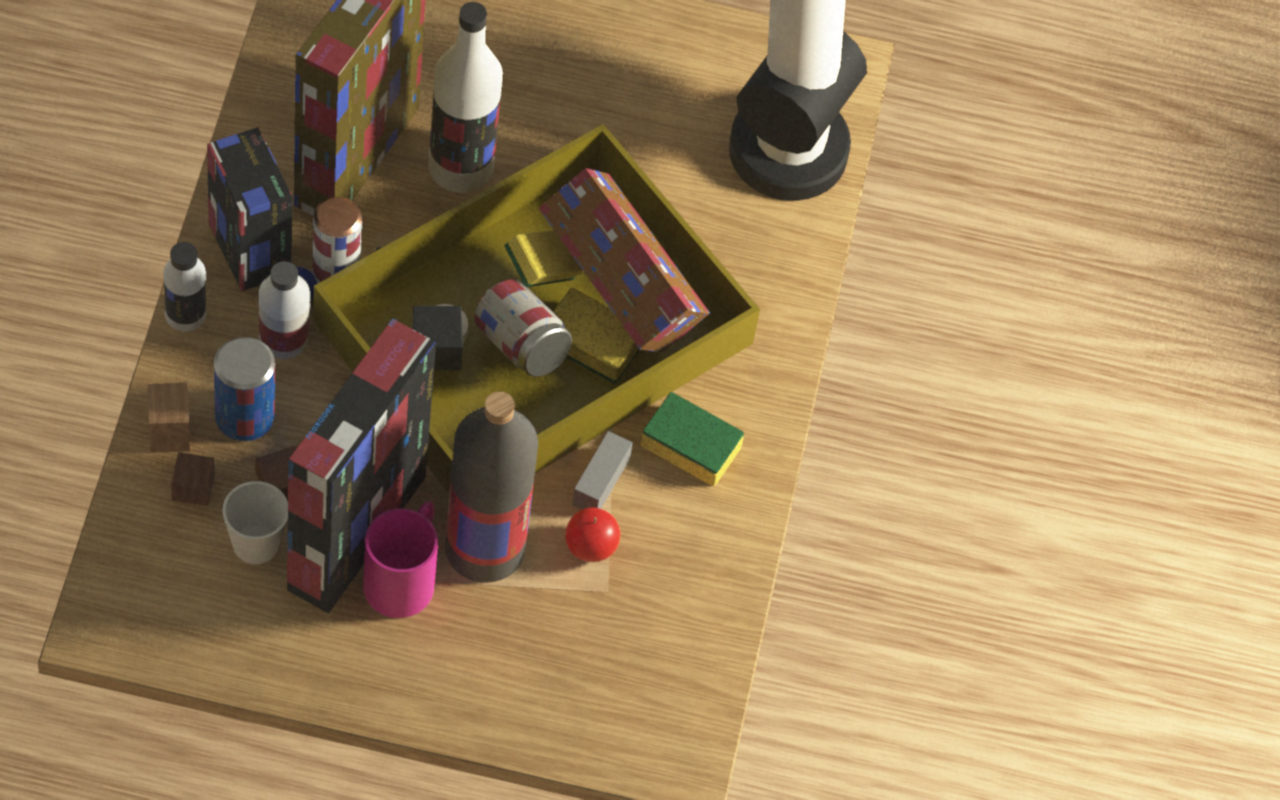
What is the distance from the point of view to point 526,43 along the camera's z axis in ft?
15.239

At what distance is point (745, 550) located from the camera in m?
4.322

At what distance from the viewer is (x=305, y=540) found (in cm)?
412.6

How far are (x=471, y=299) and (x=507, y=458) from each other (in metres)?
0.430

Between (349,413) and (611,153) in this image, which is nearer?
(349,413)

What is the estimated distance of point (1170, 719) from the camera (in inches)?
209.11

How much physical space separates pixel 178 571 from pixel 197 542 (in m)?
0.041

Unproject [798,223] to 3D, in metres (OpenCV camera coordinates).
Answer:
(0.184, -0.205, 4.548)

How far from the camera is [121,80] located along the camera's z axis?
18.691ft

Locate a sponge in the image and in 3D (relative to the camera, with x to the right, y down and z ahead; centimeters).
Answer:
(542, 258), at (-10.9, -15.9, 439.2)

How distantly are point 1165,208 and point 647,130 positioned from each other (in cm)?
137.2

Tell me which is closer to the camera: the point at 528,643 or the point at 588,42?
the point at 528,643

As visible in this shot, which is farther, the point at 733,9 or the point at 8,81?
the point at 8,81

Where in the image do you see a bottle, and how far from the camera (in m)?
[184, 288], 4.328 m

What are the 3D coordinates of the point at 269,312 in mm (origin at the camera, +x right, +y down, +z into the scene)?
(-409, -97, 4320)

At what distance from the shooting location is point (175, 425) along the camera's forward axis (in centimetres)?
427.5

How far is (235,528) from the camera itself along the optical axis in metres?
4.262

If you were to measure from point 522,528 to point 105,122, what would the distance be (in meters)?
1.677

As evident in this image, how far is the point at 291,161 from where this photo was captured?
4532 mm
